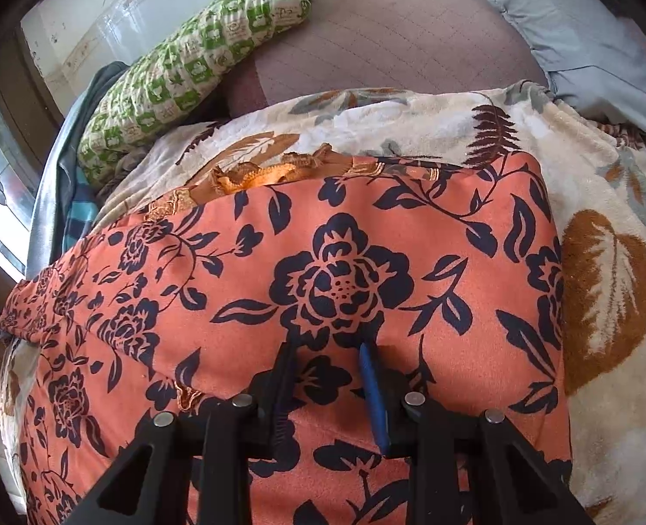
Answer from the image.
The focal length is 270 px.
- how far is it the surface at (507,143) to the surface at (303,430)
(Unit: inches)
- Around 11.4 in.
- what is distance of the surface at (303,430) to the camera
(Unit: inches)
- The depth is 4.0 in.
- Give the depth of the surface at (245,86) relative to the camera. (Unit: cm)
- I'd estimate 36.3 cm.
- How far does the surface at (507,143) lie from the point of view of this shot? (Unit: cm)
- Estimated at 19.9 cm.
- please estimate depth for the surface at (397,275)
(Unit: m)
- 0.135 m from the camera.
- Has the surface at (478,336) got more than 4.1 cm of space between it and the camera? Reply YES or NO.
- YES
